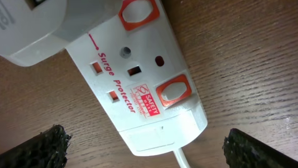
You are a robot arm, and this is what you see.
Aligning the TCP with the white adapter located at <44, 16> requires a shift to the left.
